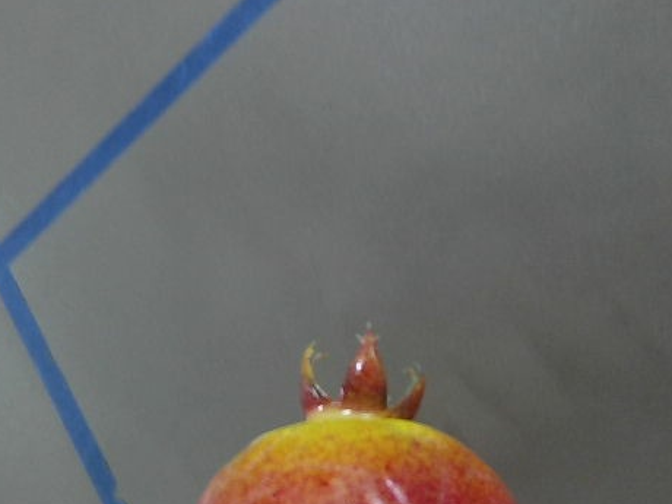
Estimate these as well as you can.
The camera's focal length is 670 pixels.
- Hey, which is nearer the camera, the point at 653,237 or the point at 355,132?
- The point at 653,237.
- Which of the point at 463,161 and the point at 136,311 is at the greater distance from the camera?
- The point at 136,311.
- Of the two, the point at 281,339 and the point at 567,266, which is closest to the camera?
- The point at 567,266.
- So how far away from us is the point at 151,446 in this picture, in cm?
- 23.2 cm.
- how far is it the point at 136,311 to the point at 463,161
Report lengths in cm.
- 12.4 cm.
